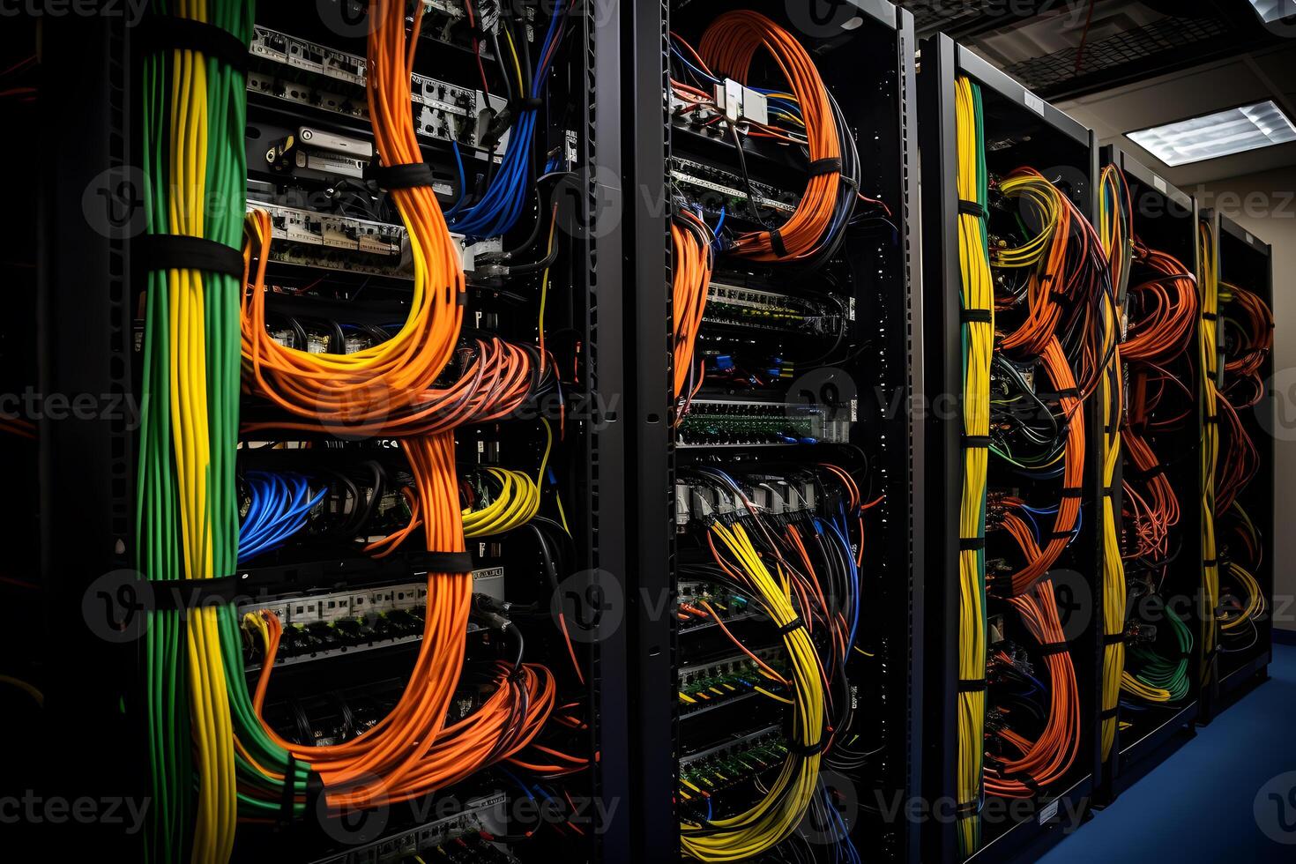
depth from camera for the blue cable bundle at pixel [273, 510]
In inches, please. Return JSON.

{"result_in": 40.2}

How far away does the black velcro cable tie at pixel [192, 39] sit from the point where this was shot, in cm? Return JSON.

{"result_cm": 90.8}

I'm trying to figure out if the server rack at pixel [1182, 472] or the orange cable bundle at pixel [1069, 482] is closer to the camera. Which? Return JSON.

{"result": "orange cable bundle"}

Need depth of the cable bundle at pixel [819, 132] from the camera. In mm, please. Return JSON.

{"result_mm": 1411}

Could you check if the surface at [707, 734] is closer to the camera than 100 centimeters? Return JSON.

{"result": false}

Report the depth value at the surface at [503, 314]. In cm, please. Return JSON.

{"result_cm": 130.3}

